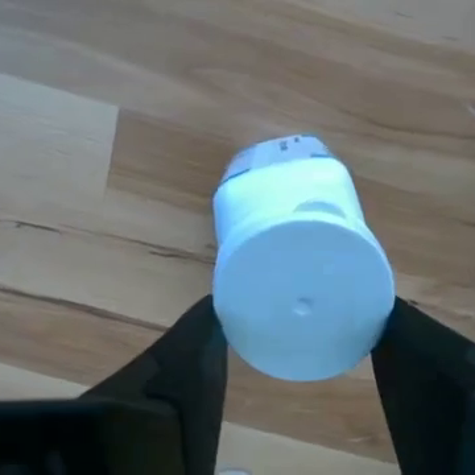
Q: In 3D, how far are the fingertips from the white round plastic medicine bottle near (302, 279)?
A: roughly 0.021 m
